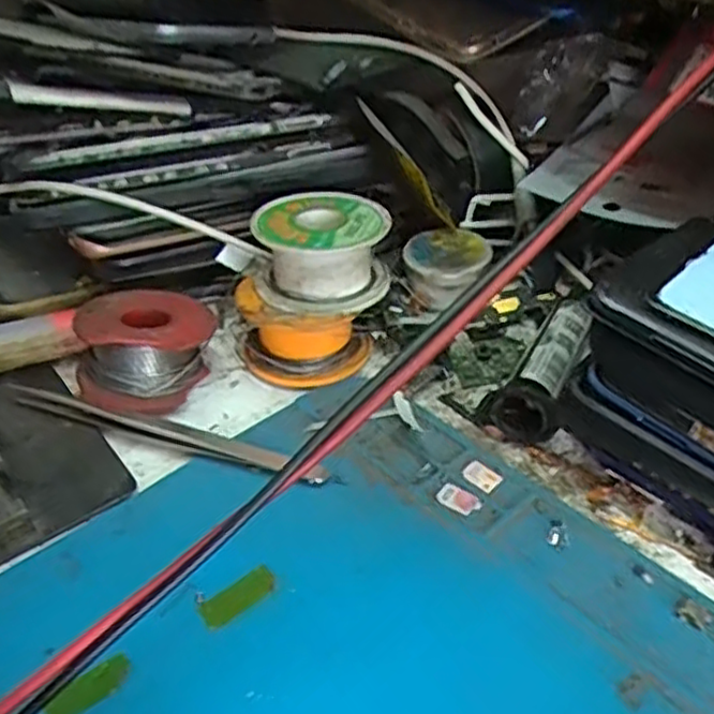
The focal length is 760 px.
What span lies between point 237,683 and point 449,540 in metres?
0.077

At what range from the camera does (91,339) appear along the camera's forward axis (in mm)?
283

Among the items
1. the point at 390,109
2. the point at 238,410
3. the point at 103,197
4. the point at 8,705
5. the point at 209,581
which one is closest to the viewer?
the point at 8,705

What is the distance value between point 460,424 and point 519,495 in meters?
0.041

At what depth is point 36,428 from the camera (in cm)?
28.6

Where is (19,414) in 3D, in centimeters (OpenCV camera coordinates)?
(-12.9, 2.2, 29.1)

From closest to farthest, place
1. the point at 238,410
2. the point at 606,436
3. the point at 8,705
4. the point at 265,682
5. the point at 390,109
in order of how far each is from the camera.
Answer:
the point at 8,705 → the point at 265,682 → the point at 606,436 → the point at 238,410 → the point at 390,109

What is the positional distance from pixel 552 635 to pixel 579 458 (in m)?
0.074

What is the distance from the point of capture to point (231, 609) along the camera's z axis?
225 mm

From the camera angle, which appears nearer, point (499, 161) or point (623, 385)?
point (623, 385)

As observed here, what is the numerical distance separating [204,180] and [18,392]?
0.398 feet

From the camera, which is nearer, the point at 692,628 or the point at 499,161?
the point at 692,628

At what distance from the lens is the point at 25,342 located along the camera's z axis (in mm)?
304

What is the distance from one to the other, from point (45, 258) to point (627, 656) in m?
0.284

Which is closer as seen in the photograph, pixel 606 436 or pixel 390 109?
pixel 606 436

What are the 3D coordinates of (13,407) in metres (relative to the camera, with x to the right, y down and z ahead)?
(-0.132, 0.020, 0.293)

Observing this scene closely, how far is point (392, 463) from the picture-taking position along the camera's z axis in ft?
0.878

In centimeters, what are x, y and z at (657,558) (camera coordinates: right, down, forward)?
(9.4, 6.3, 23.8)

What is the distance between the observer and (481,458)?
27.0cm

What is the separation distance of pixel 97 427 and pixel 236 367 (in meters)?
0.060

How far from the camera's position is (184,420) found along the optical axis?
288 millimetres

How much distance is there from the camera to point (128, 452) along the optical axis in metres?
0.276

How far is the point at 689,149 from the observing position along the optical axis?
0.344m
